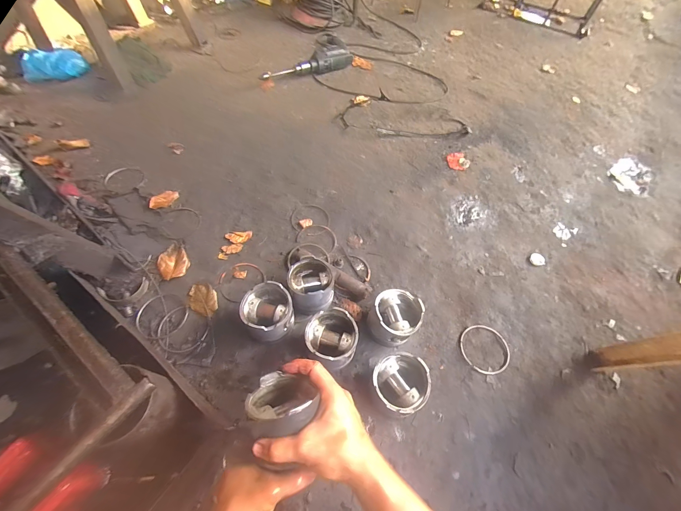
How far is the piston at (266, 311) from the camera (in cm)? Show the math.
Endpoints: (266, 281), (266, 342)
Real span: about 12.0 cm
Span in the image = 342 - 281 = 61 px
Focal length: about 290 px
Distance from the camera = focal length * real span / span in the image = 290 * 12.0 / 61 = 57.0 cm
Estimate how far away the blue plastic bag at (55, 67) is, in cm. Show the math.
Endpoints: (20, 66), (88, 62)
Real span: about 22.1 cm
Span in the image = sqrt((88 - 20)^2 + (66 - 62)^2) = 68 px
Distance from the camera = focal length * real span / span in the image = 290 * 22.1 / 68 = 94.2 cm
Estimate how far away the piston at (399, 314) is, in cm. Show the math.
Endpoints: (366, 317), (423, 317)
Real span: about 11.3 cm
Span in the image = 423 - 366 = 57 px
Distance from the camera = focal length * real span / span in the image = 290 * 11.3 / 57 = 57.5 cm
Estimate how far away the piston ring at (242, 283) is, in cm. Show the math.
Endpoints: (220, 296), (257, 265)
Real span: about 10.7 cm
Span in the image = sqrt((257 - 220)^2 + (296 - 265)^2) = 48 px
Distance from the camera = focal length * real span / span in the image = 290 * 10.7 / 48 = 64.6 cm
